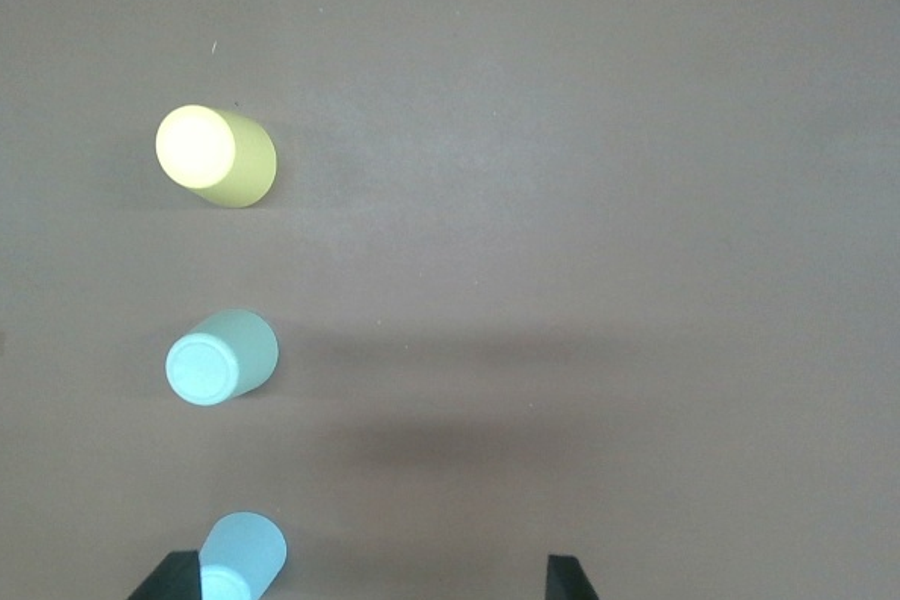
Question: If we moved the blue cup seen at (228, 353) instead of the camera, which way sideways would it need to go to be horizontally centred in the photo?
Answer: right

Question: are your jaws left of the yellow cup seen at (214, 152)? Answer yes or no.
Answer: No

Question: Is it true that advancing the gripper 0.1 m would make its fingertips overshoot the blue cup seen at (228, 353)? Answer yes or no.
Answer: No

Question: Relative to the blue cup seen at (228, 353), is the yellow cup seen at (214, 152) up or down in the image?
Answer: up

